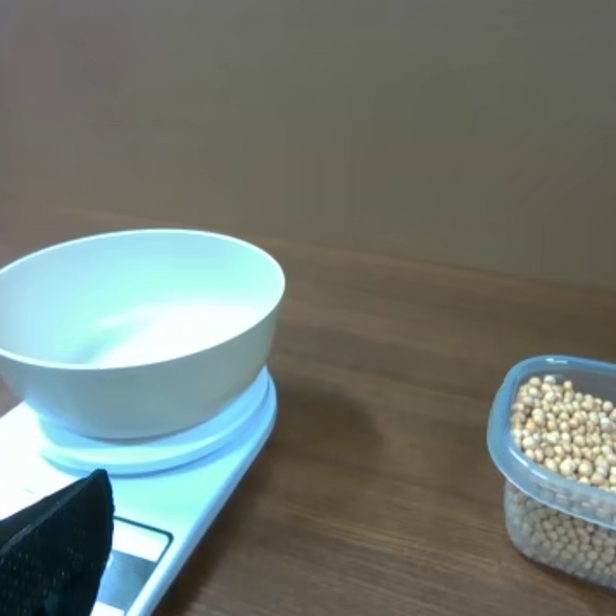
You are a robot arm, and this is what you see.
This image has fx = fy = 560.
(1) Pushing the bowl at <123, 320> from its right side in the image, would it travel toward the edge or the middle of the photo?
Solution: The edge.
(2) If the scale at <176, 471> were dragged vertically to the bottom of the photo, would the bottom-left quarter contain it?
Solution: Yes.
